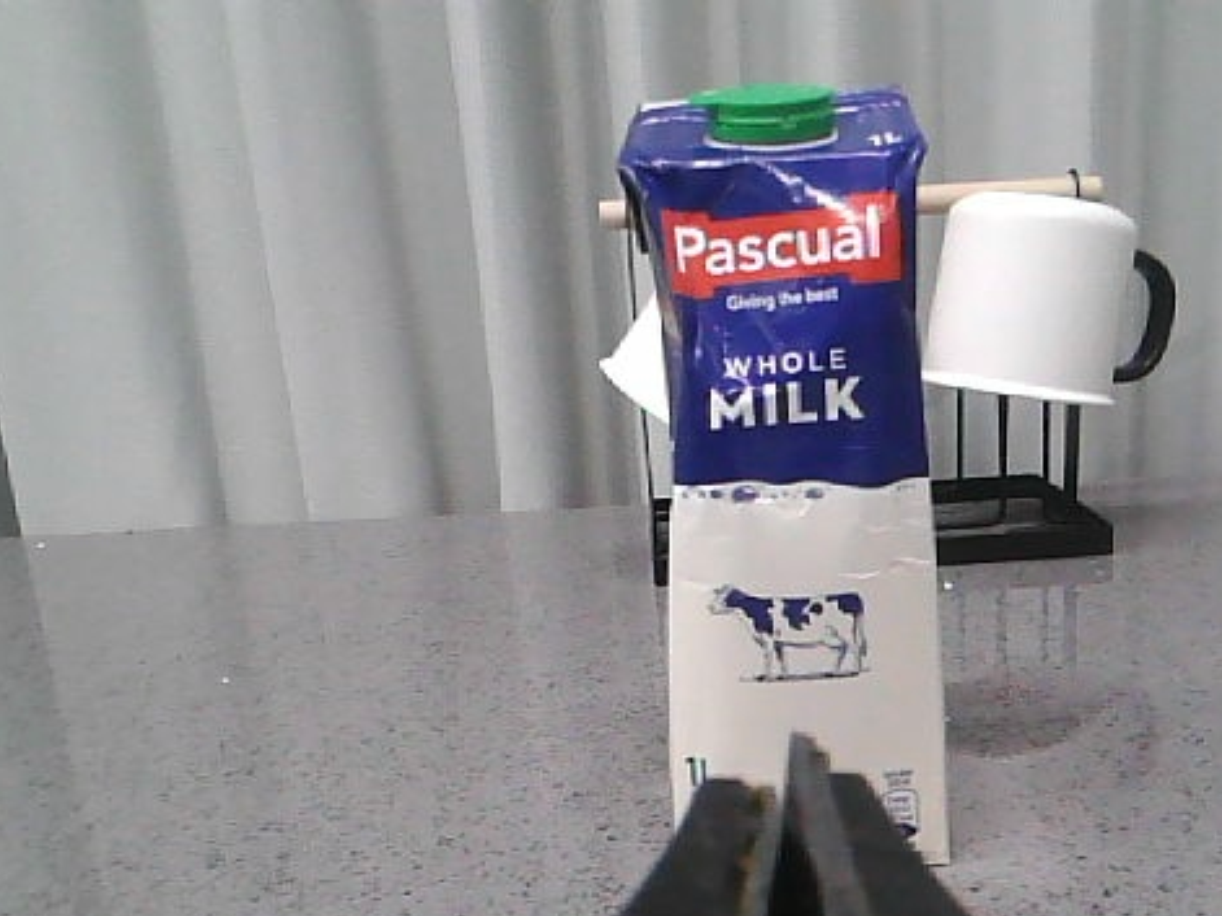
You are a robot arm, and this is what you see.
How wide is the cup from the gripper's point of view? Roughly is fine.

0.09 m

